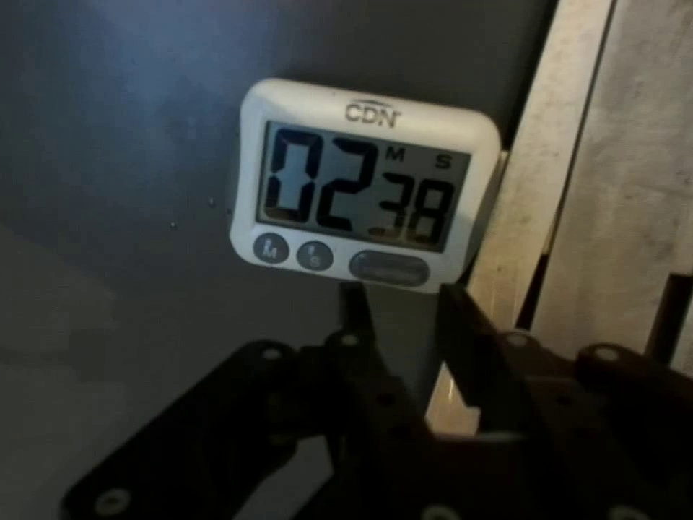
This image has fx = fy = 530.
[request] Between the dark panel located at 127,180 and the white timer located at 365,184, which is at greater depth?
[reply] the dark panel
[request] camera to the wide button located at 388,268 distance pls
I need it in millimetres.
[reply] 178 mm
[request] Depth of the spot at 550,317 from the viewer? I need it in millimetres.
[reply] 204 mm
[request] Find the distance between the spot at 414,92 and the camera. I need it in millimetres.
[reply] 179 mm
